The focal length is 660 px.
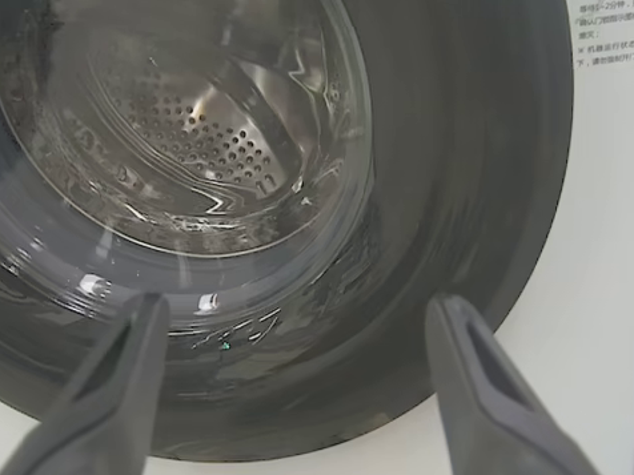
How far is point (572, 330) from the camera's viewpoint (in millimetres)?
417

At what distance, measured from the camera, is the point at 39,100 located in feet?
1.410

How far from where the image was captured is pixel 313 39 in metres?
0.364

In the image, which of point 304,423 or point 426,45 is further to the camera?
point 304,423

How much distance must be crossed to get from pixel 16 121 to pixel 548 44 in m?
0.340

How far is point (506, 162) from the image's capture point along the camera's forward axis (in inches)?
12.47

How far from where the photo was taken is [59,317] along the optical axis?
17.69 inches

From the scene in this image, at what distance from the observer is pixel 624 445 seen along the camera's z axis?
0.455m

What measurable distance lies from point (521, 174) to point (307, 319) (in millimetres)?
162

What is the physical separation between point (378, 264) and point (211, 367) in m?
0.139

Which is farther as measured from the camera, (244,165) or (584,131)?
(244,165)

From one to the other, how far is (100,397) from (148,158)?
380 millimetres

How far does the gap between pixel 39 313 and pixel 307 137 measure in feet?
0.737

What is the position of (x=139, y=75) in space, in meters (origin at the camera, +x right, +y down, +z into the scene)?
(-0.114, -0.103, 0.413)

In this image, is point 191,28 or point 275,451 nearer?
point 191,28

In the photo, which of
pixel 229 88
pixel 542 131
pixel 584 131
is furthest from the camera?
pixel 229 88

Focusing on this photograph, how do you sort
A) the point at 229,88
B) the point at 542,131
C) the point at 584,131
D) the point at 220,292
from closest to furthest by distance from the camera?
the point at 542,131 < the point at 584,131 < the point at 229,88 < the point at 220,292

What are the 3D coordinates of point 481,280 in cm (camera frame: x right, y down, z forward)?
(8.5, 2.3, 34.6)

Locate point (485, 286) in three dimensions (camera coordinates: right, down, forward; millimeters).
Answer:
(87, 26, 347)

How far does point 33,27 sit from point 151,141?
10.0 centimetres

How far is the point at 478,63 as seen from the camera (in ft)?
0.990

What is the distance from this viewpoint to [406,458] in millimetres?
486

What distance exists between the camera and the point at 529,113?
30.2 cm
